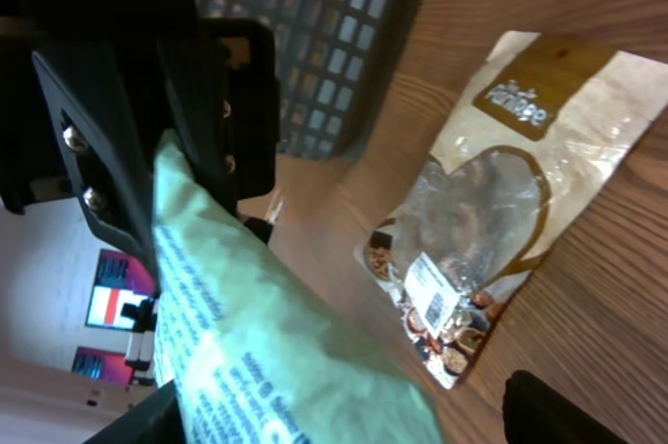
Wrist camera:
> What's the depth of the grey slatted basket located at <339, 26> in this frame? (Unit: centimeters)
48.3 centimeters
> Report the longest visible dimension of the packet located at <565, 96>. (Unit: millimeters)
215 millimeters
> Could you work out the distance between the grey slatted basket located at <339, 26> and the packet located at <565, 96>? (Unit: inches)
12.3 inches
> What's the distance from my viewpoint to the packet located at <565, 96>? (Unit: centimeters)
25.0 centimeters
